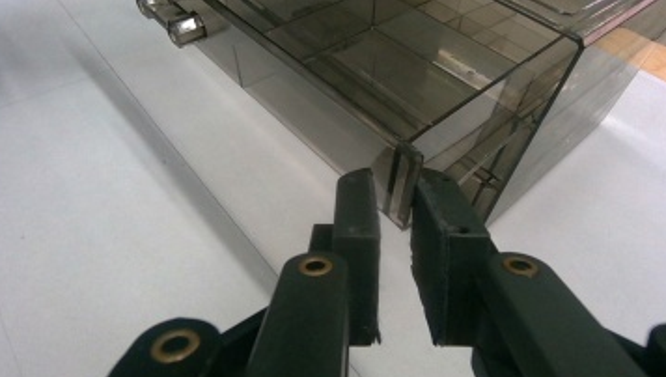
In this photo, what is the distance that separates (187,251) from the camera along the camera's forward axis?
18.2 cm

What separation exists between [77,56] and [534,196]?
11.51 inches

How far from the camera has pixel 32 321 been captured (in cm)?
16.2

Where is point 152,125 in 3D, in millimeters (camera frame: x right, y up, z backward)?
(-101, 35, -231)

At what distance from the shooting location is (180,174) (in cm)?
20.9

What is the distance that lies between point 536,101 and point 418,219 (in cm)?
5.7

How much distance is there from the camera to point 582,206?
0.663 feet

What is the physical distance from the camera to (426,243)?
0.09m

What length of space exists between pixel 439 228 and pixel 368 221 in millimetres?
14

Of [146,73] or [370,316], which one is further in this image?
[146,73]

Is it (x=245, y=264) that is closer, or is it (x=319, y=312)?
(x=319, y=312)

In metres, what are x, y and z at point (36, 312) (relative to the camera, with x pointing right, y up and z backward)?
(-0.116, -0.048, -0.165)

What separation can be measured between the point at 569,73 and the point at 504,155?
0.05 meters

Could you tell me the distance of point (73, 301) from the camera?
0.549 feet

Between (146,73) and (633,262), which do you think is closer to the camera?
(633,262)

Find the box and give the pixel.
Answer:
[428, 30]

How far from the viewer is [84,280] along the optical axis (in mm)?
173

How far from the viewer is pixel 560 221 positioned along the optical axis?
0.20m
